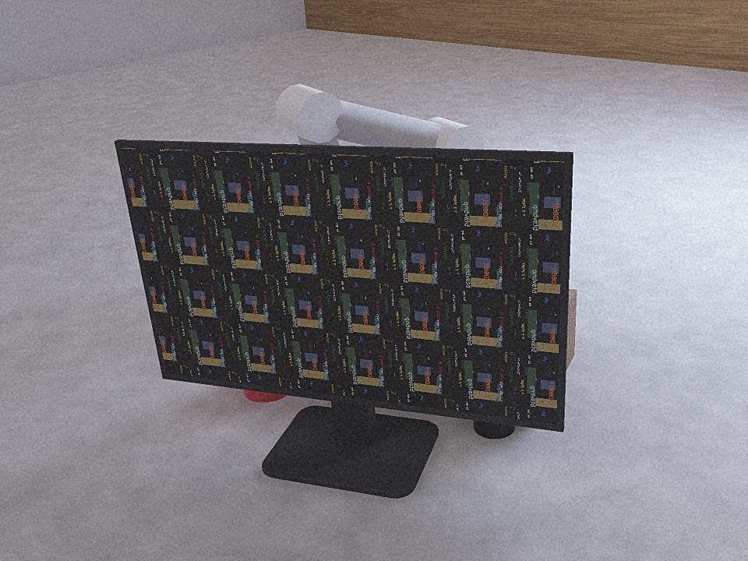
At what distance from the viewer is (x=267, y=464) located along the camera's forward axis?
114.6 cm

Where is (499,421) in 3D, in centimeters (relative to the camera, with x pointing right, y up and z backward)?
(16.2, -18.1, -107.0)

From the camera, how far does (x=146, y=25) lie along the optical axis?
4410 millimetres

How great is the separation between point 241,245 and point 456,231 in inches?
11.43

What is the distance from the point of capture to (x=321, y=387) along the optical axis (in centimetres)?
114.1

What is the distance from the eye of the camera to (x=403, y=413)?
4.115 feet

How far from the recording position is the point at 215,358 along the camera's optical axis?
3.876 ft

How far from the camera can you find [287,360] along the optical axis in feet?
3.743

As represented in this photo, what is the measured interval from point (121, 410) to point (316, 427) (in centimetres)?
33.0

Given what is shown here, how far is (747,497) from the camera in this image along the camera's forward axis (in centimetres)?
103.5

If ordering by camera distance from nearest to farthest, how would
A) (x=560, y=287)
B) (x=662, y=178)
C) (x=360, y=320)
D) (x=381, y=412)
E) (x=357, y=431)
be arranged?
(x=560, y=287) → (x=360, y=320) → (x=357, y=431) → (x=381, y=412) → (x=662, y=178)

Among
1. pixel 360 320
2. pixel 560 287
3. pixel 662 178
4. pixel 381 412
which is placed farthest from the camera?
pixel 662 178

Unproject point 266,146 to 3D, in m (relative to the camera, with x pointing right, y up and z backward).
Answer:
(-0.131, 0.163, -1.012)

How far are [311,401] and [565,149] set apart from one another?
56.39 inches

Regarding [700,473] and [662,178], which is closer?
[700,473]

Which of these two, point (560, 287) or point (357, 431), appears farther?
point (357, 431)

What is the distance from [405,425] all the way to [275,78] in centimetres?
279.5

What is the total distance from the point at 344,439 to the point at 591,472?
34.2cm

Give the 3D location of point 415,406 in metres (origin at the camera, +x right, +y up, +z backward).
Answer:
(0.055, -0.167, -1.103)

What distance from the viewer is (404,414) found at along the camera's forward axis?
1.250 m

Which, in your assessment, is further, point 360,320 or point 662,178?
point 662,178

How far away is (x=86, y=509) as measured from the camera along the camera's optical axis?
110.2 centimetres

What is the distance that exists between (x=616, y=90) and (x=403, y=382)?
2.300m
